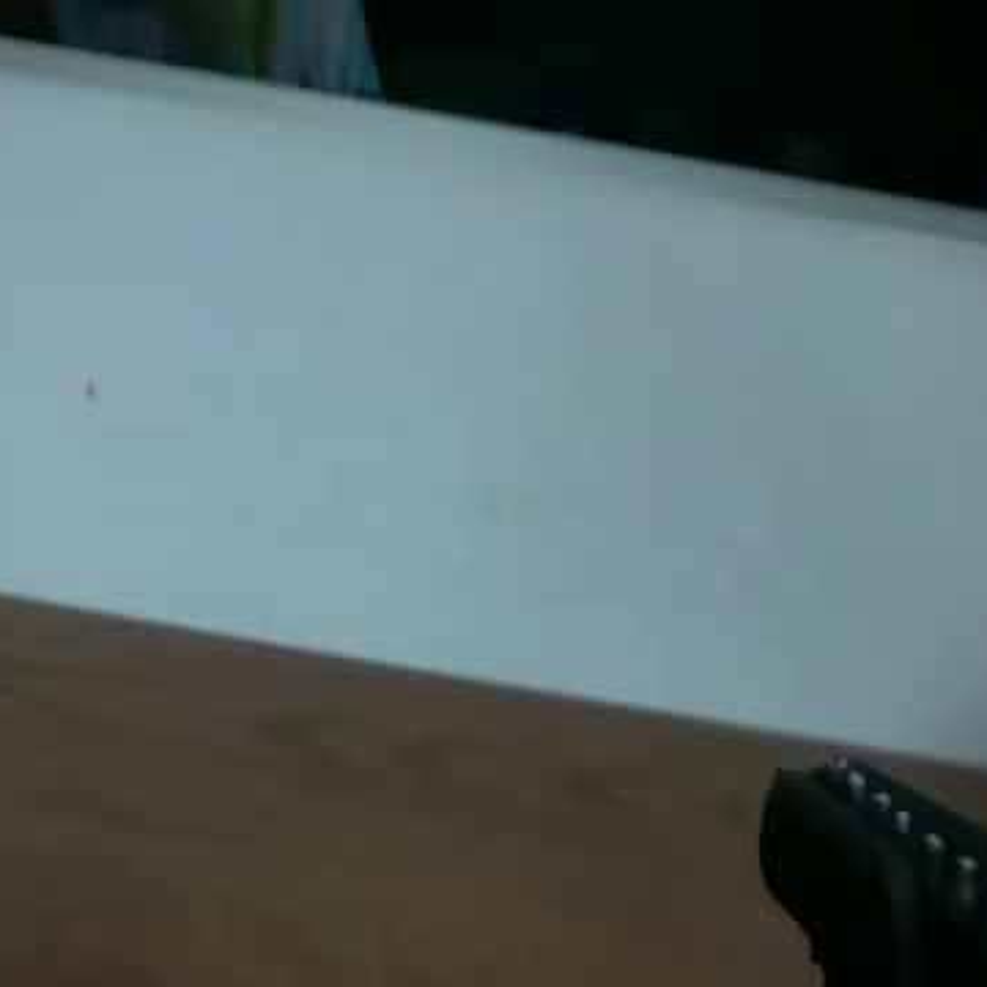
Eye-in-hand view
What is the wooden side board at (270, 818)'s position relative to the fingertips, in the tool frame, in cm?
5.5 left; 30.4 down; 29.1 forward
